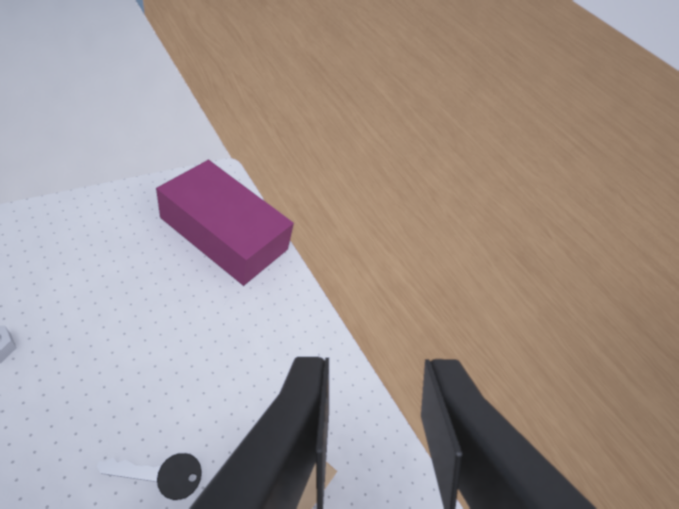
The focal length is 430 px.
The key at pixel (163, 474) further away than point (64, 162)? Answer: nope
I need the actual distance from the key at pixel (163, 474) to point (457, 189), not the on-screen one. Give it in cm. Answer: 187.0 centimeters
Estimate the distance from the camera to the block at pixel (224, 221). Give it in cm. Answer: 30.5 centimeters
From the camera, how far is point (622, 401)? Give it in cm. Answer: 145.3 centimeters
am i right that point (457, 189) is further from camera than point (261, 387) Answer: yep
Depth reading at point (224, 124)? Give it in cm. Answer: 185.2 centimeters
